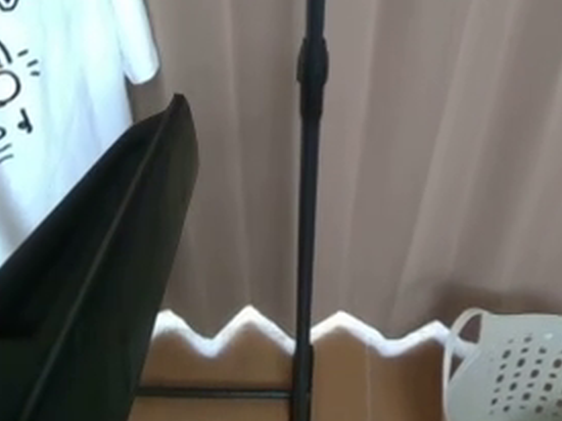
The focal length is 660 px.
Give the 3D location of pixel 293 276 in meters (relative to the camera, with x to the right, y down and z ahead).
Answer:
(0.029, 0.123, 1.288)

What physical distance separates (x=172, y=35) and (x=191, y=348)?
2.373ft

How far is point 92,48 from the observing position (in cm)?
86.5

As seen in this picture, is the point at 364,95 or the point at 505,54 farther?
the point at 364,95

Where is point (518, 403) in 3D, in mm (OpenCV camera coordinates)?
(436, 355, 1203)

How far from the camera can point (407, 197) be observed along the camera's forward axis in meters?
1.121

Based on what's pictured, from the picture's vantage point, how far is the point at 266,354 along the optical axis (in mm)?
1414

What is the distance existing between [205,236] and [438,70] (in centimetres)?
50.9

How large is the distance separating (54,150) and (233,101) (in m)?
0.275

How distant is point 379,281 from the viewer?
130.8 cm

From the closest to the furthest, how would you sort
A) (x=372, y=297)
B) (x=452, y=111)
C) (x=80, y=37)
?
(x=80, y=37)
(x=452, y=111)
(x=372, y=297)

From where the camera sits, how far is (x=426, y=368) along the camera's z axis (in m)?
1.378

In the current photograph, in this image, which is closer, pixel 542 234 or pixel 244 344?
pixel 542 234

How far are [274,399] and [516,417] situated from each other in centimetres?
45.9

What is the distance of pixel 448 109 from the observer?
0.972 metres

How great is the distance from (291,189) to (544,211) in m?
0.443

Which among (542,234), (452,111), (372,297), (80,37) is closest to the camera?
(80,37)

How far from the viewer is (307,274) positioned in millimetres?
929

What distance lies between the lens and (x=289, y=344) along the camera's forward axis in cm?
142.0

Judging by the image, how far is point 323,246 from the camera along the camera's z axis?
128.2cm

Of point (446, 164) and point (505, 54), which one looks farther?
point (446, 164)

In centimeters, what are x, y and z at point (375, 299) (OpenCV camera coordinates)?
(19.4, 17.7, 135.4)

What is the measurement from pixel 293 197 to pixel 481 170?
32.0 centimetres
